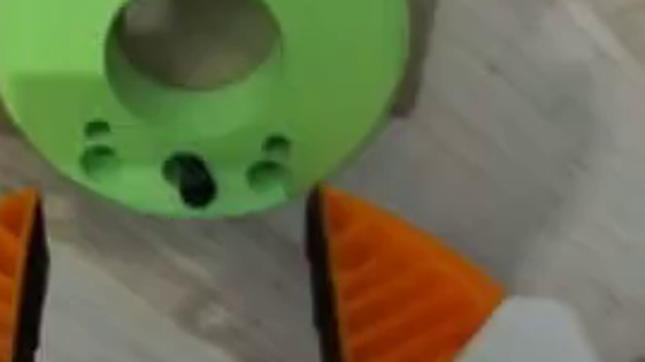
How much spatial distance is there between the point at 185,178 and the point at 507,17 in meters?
0.080

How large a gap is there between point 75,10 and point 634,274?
0.548ft

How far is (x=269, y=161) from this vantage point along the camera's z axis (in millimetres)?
202

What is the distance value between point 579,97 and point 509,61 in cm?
2.0

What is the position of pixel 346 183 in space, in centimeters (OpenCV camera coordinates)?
(0.5, 0.1, 22.9)

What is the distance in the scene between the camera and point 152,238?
235 mm

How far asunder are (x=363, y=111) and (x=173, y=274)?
0.082 meters

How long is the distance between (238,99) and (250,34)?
0.58 inches

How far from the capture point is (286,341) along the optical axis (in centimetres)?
26.3

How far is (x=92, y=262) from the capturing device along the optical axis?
0.239 metres

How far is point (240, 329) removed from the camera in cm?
25.9

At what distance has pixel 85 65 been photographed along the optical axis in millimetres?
179

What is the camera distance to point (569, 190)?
0.776 ft

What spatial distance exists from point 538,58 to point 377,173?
4.6cm

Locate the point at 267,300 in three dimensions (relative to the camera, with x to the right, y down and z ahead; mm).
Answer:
(-16, 34, 253)

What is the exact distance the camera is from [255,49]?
198 millimetres

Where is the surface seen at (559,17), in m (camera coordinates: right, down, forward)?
(0.051, -0.036, 0.207)

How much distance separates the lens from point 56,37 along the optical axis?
175mm
